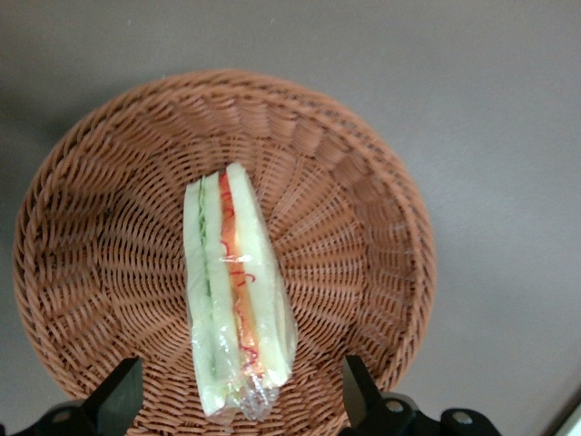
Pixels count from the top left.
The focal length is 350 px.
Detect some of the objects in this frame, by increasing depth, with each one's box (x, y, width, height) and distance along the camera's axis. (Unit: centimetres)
1. wrapped sandwich: [183, 164, 114, 256], 19.3 cm
2. brown wicker basket: [14, 70, 421, 365], 28.3 cm

